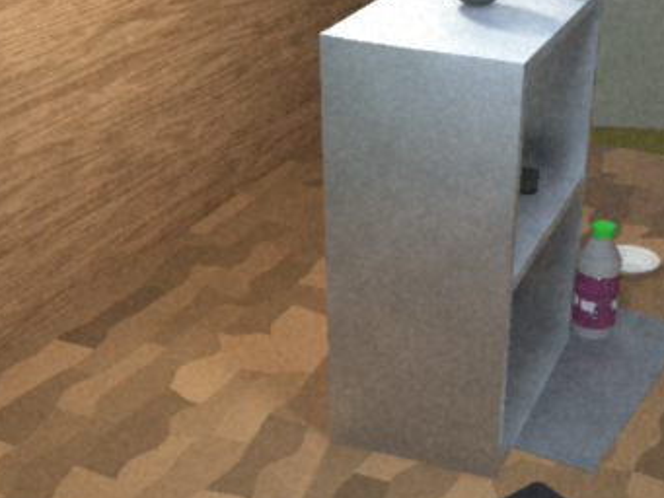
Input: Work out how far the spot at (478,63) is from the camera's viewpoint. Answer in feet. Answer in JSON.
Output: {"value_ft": 3.5}
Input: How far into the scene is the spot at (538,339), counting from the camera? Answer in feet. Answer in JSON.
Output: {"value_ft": 5.0}
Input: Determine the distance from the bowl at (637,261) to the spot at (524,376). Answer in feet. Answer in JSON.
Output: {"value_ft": 1.4}
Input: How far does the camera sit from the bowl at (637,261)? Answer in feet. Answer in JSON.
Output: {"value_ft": 5.7}
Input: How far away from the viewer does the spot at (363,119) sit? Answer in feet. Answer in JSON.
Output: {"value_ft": 3.8}
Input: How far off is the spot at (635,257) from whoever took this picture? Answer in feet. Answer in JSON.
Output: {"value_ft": 5.7}
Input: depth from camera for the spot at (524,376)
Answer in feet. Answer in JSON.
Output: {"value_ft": 4.7}
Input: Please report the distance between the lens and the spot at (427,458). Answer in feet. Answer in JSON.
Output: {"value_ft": 4.3}
